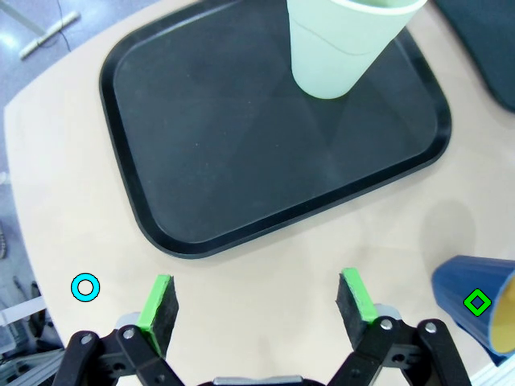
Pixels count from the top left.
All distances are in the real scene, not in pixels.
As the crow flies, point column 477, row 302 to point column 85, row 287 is 39 cm.
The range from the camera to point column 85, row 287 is 29 cm.
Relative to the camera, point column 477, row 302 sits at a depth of 17 cm.
